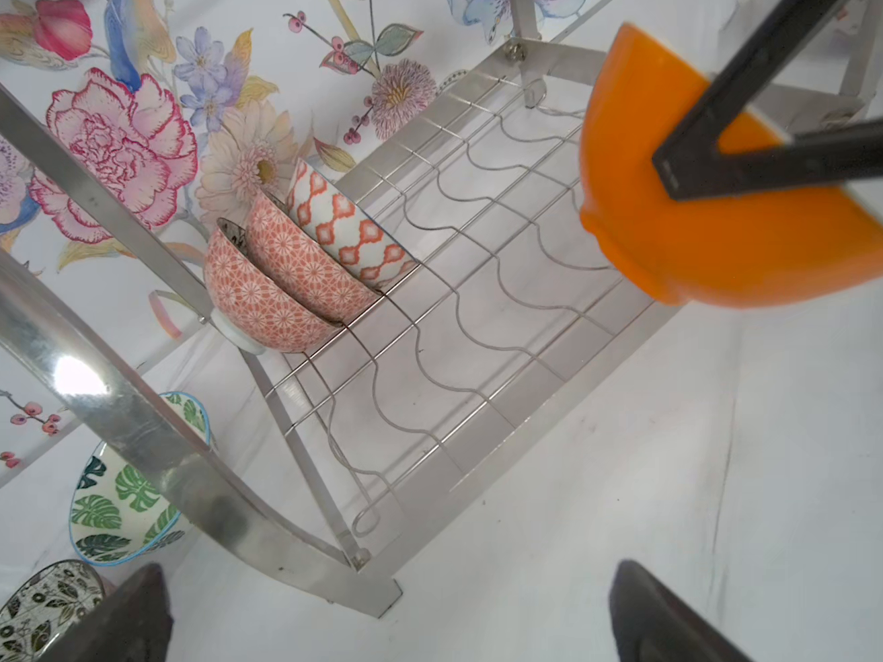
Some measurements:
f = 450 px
1. How far sideways, vertically and forward or back is the orange bowl @ (x=715, y=234) from the tool tip in inches? Round it.
Right by 3 inches, up by 2 inches, forward by 2 inches
